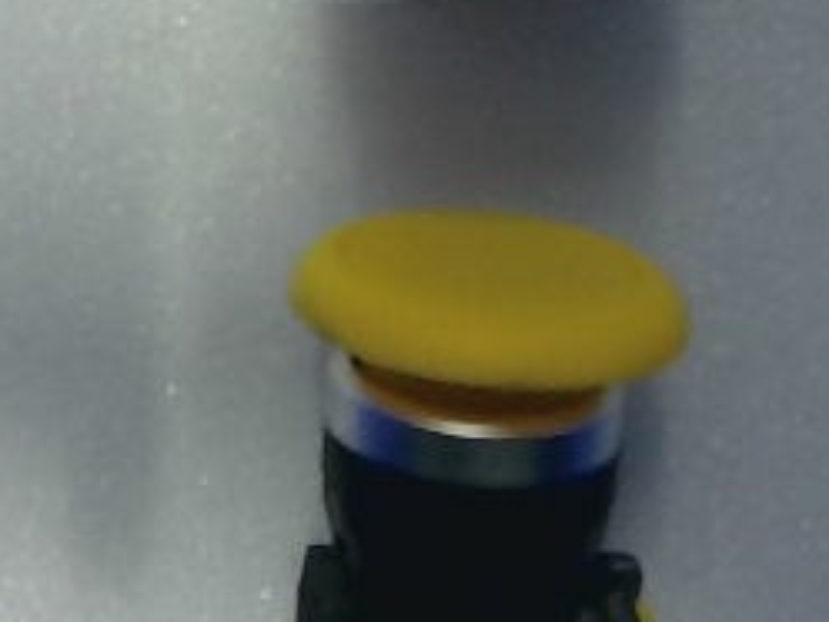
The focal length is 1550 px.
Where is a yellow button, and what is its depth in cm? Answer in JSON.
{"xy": [449, 295], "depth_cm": 14.7}
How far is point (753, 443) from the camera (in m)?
0.175
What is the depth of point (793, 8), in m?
0.167
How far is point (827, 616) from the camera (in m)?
0.179
